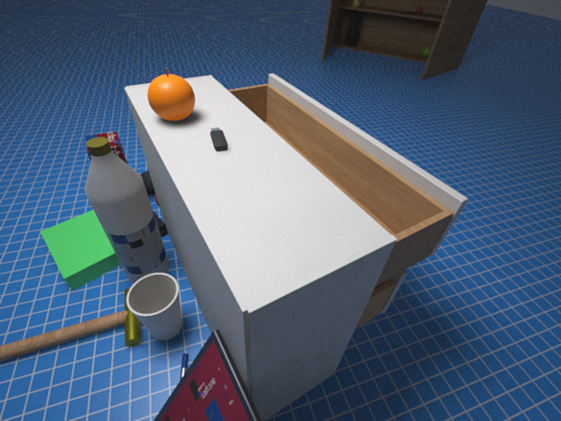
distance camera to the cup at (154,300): 55 cm
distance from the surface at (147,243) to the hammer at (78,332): 19 cm
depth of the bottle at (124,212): 49 cm
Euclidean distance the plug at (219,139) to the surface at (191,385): 32 cm
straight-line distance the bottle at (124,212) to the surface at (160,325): 20 cm
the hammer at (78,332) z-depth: 52 cm
